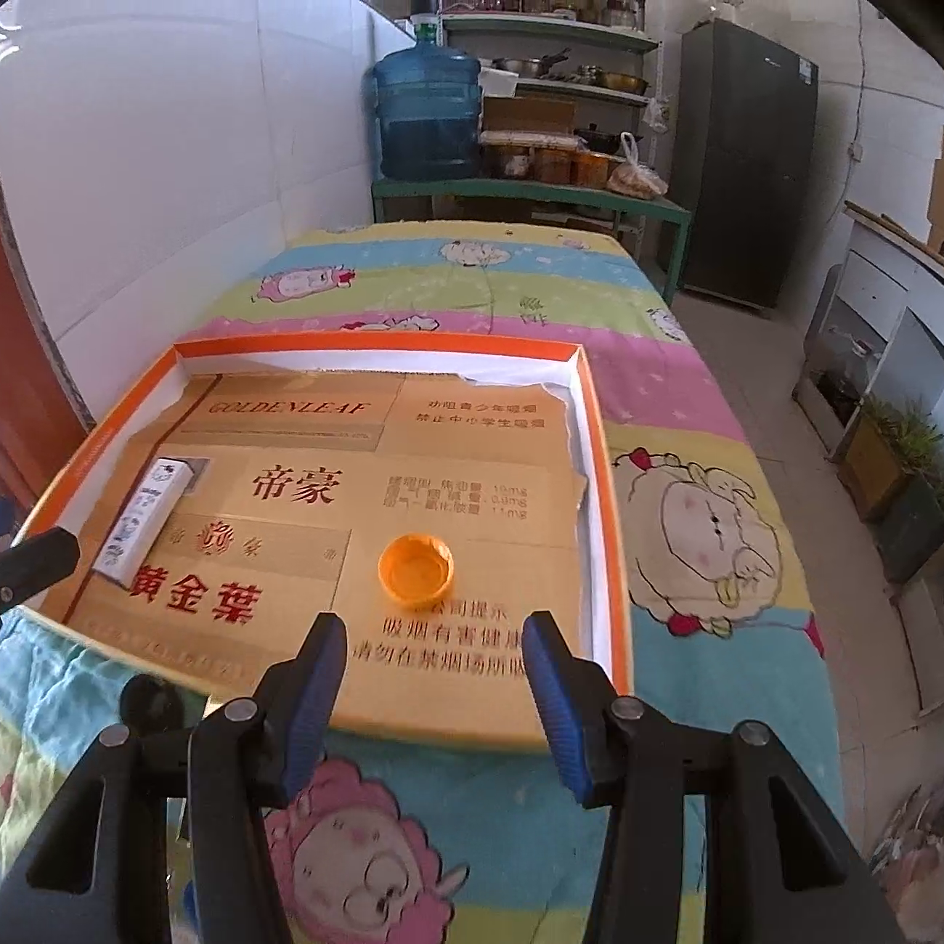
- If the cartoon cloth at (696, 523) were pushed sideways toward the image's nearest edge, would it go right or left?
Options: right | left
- right
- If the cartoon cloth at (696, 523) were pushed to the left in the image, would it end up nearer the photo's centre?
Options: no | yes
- yes
